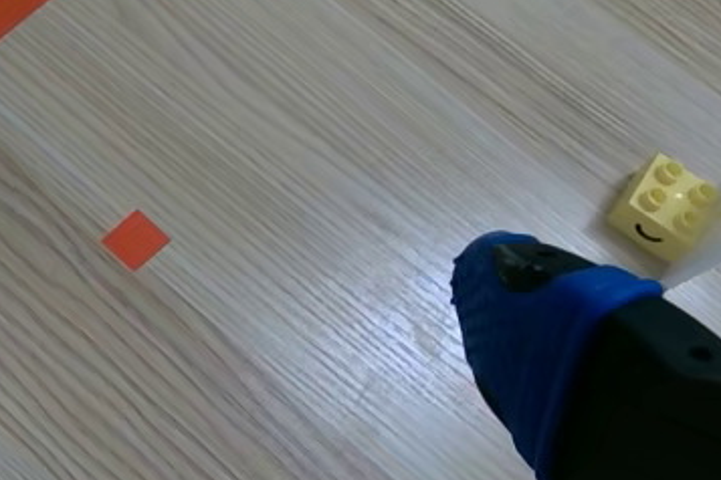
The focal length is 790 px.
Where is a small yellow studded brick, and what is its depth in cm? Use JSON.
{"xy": [665, 208], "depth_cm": 34.1}
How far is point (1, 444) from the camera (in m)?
0.283
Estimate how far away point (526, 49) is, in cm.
38.1
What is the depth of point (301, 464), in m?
0.296
